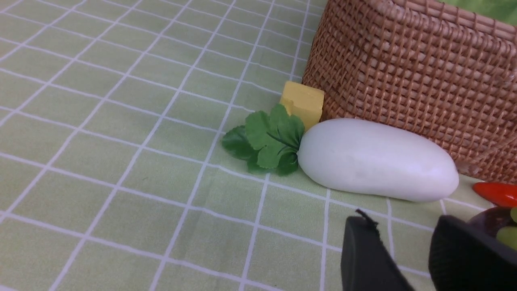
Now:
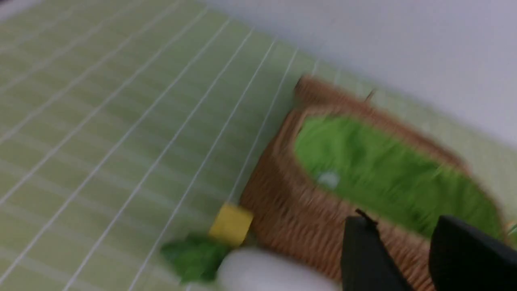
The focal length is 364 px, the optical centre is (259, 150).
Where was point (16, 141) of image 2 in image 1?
[27, 55]
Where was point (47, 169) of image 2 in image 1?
[69, 76]
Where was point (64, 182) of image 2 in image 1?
[91, 85]
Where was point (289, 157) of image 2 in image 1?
out of view
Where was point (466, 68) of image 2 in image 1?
out of view
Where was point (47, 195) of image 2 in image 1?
[73, 98]
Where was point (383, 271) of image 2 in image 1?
on the gripper
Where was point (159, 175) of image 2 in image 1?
[202, 76]
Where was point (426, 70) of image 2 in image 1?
out of view
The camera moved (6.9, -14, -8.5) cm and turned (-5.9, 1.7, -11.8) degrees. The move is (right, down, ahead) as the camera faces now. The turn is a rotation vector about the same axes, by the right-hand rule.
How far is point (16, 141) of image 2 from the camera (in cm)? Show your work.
Match in image 1: (27, 55)
Lens distortion: small
Without the rotation = (27, 55) rotated by (5.9, -1.7, 11.8) degrees = (32, -38)
Shift in y = -38 - 141 = -179 px
Pixels from centre = -38 - 150 = -188 px
Depth = (focal length * move down - pixels from centre * move ahead) / shift = (364 * (-14) - (-188) * (-8.5)) / (-179) = (-5096 - 1598) / (-179) = -6694 / (-179) = 37.4 cm
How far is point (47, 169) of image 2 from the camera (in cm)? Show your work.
Match in image 1: (69, 76)
Lens distortion: small
Without the rotation = (69, 76) rotated by (5.9, -1.7, 11.8) degrees = (73, -6)
Shift in y = -6 - 169 = -175 px
Pixels from centre = -6 - 150 = -156 px
Depth = (focal length * move down - pixels from centre * move ahead) / shift = (364 * (-14) - (-156) * (-8.5)) / (-175) = (-5096 - 1326) / (-175) = -6422 / (-175) = 36.7 cm
